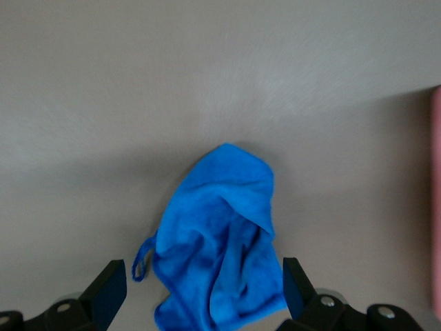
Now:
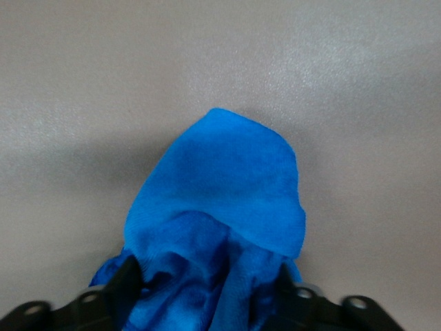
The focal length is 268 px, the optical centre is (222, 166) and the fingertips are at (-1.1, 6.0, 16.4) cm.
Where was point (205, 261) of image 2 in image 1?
[214, 237]
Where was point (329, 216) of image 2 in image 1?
[291, 210]
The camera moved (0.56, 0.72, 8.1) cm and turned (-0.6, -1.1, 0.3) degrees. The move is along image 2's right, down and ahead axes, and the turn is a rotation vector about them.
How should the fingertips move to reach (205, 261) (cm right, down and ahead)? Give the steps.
In image 1: (214, 237)
Lens distortion: small
With the camera's turn undone = (214, 237) rotated by (0.6, 1.1, -0.3) degrees = (220, 234)
Parallax in y = 234 - 261 = -27 px
Pixels from centre = 234 - 166 = 68 px
Depth = (focal length * move down - pixels from centre * move ahead) / parallax = (268 * 0.72 - 68 * 8.1) / (-27) = (192.96 - 550.8) / (-27) = -357.84 / (-27) = 13.3 cm
Right of the camera = (x - centre x) * depth / focal length = (205 - 222) * 13.3 / 268 = -0.8 cm
Down from the camera = (y - centre y) * depth / focal length = (261 - 166) * 13.3 / 268 = 4.7 cm
Offset = (right, down, depth) - fingertips = (-0.8, 4.7, 13.3) - (-1.1, 6.0, 16.4) = (0.3, -1.3, -3.1) cm
Between the fingers? maybe
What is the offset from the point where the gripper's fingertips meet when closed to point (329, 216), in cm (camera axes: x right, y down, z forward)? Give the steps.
In image 1: (291, 210)
Lens distortion: small
With the camera's turn undone = (291, 210) rotated by (0.6, 1.1, -0.3) degrees = (297, 207)
Parallax in x = 297 - 329 = -32 px
Pixels from centre = 297 - 222 = 75 px
Depth = (focal length * move right - pixels from centre * move ahead) / parallax = (268 * 0.56 - 75 * 8.1) / (-32) = (150.08 - 607.5) / (-32) = -457.42 / (-32) = 14.3 cm
Right of the camera = (x - centre x) * depth / focal length = (329 - 222) * 14.3 / 268 = 5.7 cm
Down from the camera = (y - centre y) * depth / focal length = (216 - 166) * 14.3 / 268 = 2.7 cm
Offset = (right, down, depth) - fingertips = (5.7, 2.7, 14.3) - (-1.1, 6.0, 16.4) = (6.8, -3.3, -2.1) cm
Between the fingers? no
